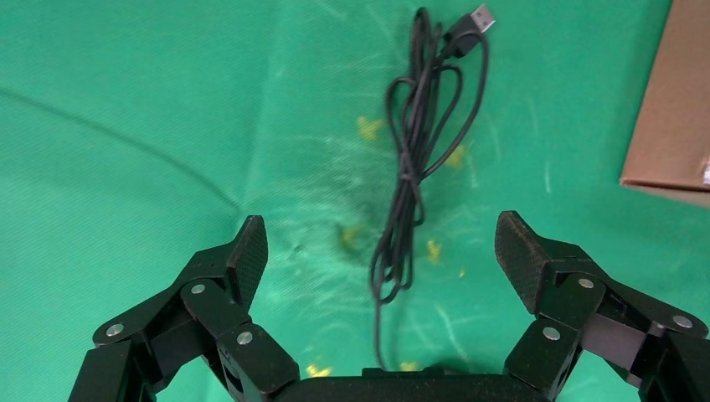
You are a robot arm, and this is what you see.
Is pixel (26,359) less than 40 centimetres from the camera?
Yep
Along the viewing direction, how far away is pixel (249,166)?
18.4 centimetres
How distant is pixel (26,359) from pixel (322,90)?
19.0 centimetres
